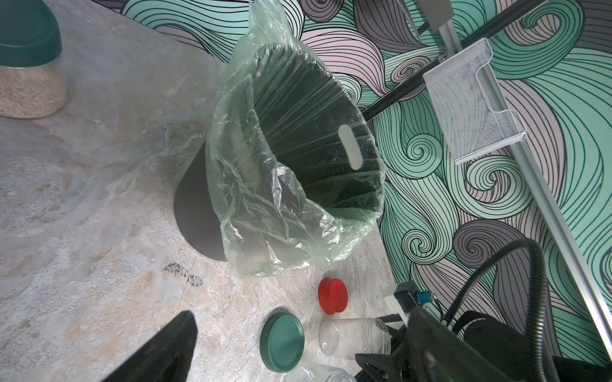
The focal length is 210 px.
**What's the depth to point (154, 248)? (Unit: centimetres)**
The camera is 29.3 cm from point (154, 248).

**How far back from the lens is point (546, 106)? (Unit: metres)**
I'd estimate 0.548 m.

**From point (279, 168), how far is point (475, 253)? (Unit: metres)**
My estimate is 0.739 m.

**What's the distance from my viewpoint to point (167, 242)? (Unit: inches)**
The depth is 12.0 in.

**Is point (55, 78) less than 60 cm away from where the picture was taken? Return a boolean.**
true

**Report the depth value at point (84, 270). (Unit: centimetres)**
Roughly 24.0 cm.

